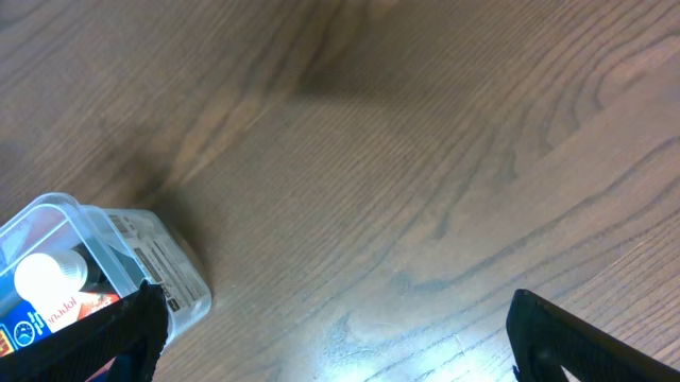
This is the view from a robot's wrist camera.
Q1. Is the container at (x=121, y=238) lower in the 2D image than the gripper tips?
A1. No.

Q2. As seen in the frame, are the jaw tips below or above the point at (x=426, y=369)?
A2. In the frame, the jaw tips are above the point at (x=426, y=369).

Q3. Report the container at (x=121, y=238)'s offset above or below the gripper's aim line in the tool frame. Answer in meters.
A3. Go 0.059 m down.

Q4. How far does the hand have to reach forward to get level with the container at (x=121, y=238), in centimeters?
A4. 13.0 cm or so.

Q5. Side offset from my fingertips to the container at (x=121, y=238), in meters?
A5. Close to 0.150 m to the left.

